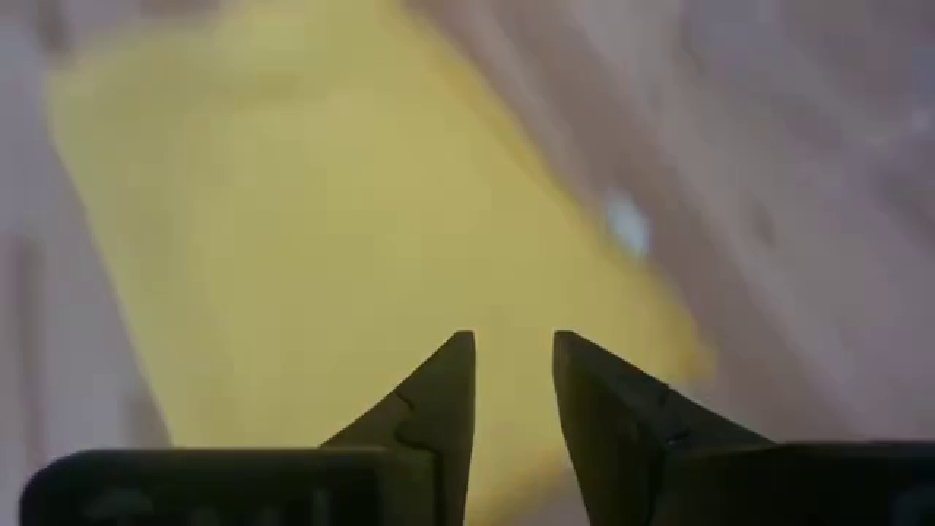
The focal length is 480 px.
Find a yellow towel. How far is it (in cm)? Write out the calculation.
Position in the image: (336, 221)
Edges: (155, 395), (506, 114)
Apparent size = sqrt((506 - 155)^2 + (395 - 114)^2) = 450 px
Physical size ≈ 20.6 cm
Distance = focal length * physical size / apparent size = 480 * 20.6 / 450 = 22.0 cm
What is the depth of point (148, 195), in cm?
24.0
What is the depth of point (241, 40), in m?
0.272
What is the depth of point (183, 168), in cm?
24.4
